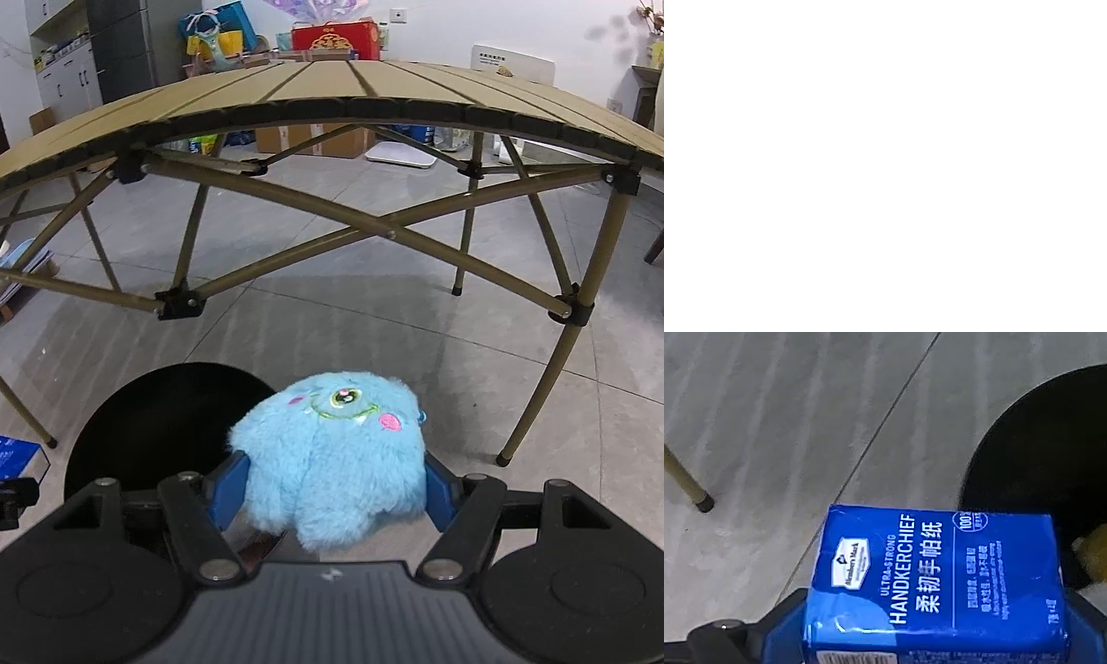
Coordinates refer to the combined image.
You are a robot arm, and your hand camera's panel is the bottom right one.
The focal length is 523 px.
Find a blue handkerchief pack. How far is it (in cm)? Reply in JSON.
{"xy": [937, 595], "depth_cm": 13.5}
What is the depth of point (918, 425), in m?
0.63
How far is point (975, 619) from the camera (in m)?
0.13
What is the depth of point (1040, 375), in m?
0.65
